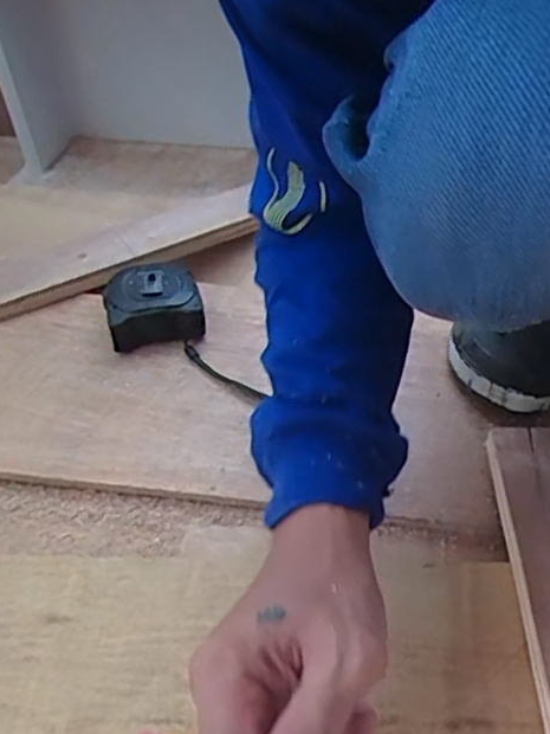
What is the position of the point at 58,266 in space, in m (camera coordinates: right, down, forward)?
(-0.207, -0.094, 0.692)

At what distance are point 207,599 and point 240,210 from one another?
0.462 m

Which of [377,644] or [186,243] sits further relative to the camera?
[186,243]

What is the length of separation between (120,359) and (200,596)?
25.9 centimetres

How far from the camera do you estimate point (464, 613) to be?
0.424m

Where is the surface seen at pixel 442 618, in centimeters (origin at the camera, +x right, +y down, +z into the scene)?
(10.6, 15.8, 42.1)

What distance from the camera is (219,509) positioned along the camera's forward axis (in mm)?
516

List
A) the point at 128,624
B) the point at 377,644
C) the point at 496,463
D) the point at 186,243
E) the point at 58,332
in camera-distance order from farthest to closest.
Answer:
the point at 186,243 > the point at 58,332 > the point at 496,463 > the point at 128,624 > the point at 377,644

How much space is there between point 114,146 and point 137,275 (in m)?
0.428

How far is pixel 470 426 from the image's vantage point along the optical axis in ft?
1.856

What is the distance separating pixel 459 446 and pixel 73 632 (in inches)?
12.57

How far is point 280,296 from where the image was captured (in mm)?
406

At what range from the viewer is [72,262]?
0.702 metres

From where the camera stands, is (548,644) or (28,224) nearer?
(548,644)

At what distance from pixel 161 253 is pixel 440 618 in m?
0.454

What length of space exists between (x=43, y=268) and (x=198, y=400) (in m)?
0.225

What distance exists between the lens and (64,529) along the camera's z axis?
509mm

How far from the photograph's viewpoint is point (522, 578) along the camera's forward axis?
42.2cm

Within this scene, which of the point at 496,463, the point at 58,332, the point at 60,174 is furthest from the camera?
the point at 60,174

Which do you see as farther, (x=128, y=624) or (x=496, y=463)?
(x=496, y=463)

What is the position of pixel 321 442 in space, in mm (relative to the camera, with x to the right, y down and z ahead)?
(22, 36, 331)

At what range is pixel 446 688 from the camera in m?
0.389

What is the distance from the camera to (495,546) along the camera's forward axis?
489mm
